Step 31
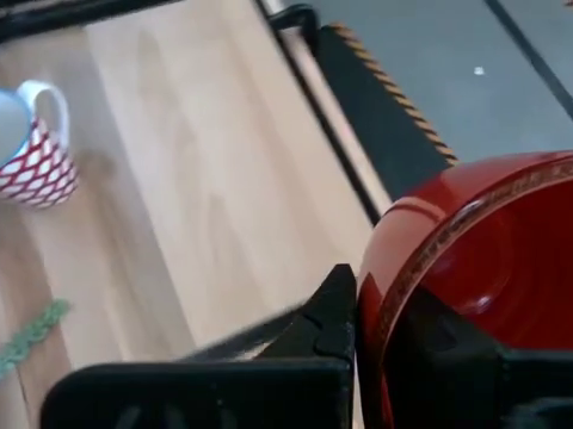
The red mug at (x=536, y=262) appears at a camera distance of 0.124 m.
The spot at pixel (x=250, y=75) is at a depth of 0.444 m.
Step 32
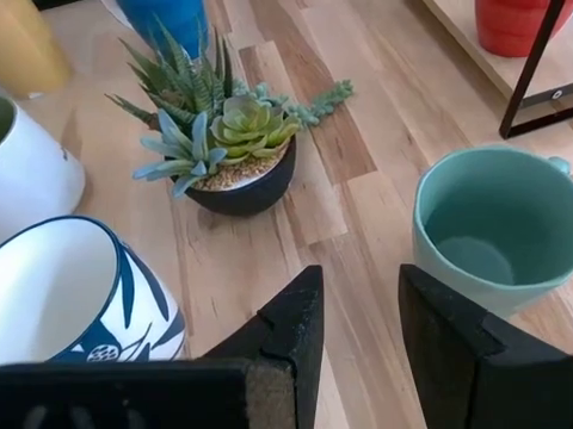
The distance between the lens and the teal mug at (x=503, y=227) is 0.246 m.
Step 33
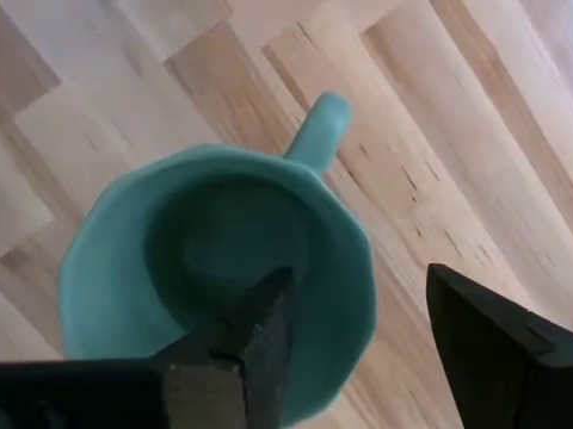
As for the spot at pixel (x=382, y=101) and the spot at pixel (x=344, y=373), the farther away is the spot at pixel (x=382, y=101).
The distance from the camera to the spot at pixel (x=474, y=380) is 0.074 m.
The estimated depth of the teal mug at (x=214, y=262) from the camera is 0.197 m.
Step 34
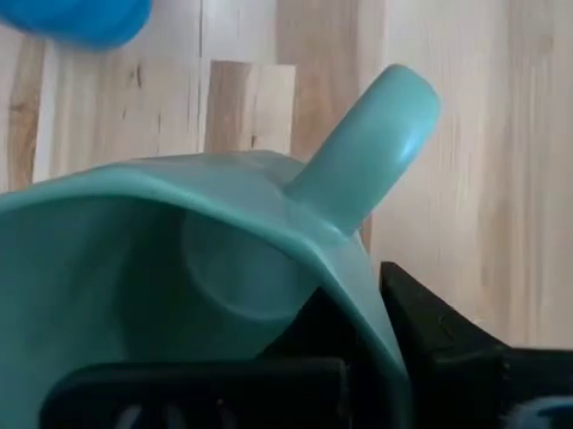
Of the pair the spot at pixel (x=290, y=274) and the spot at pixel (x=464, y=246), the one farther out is the spot at pixel (x=464, y=246).
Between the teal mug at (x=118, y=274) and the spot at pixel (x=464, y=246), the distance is 0.154 m.
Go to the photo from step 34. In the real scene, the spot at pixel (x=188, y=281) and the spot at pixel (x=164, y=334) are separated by 0.019 m, point to point.
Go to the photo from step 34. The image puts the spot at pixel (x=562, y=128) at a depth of 0.182 m.
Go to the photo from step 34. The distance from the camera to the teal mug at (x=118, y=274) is 0.111 m.
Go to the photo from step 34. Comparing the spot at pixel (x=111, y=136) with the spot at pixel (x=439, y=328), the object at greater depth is the spot at pixel (x=111, y=136).
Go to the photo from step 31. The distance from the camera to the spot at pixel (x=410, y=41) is 1.656 m.
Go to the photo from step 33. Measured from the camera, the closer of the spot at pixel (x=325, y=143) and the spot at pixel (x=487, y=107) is the spot at pixel (x=325, y=143).
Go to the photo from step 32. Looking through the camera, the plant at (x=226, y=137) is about 0.278 m away.
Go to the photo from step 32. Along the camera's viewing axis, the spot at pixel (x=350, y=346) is 0.260 m out.
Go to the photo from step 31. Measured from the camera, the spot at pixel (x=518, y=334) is 0.124 m away.
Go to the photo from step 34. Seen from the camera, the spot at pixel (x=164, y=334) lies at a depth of 0.121 m.
